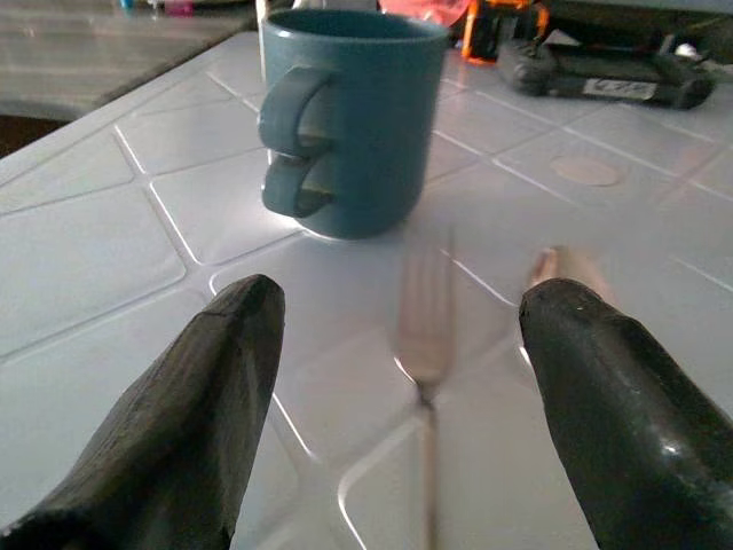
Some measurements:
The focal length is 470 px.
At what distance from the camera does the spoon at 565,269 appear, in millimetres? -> 196 mm
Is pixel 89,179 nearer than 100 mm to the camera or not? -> Nope
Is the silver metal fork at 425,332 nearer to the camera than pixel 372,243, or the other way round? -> The silver metal fork at 425,332
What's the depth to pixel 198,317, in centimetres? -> 7.6 cm
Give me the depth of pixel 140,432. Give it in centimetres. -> 5.7 cm
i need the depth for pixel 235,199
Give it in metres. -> 0.251 m
